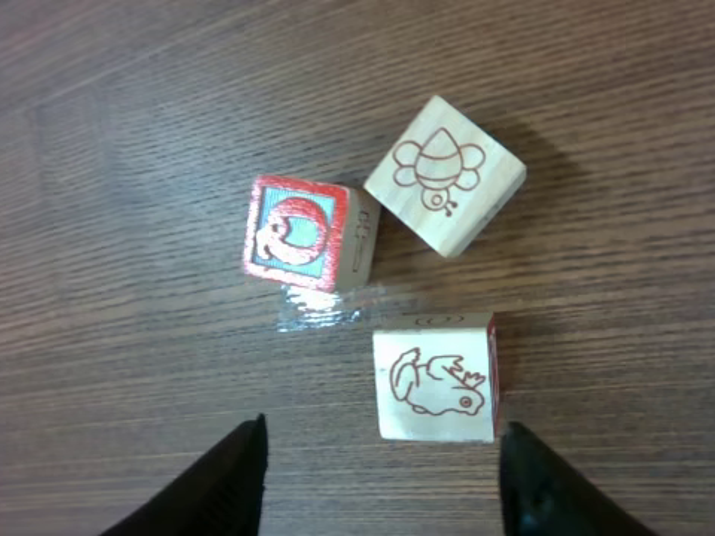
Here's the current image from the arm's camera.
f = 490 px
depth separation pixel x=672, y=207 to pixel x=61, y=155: 7.4 cm
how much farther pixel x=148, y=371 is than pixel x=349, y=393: 2.9 cm
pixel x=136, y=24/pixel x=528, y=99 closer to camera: Pixel x=528, y=99
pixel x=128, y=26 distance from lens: 18.9 cm
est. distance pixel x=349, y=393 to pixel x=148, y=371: 8.5 cm
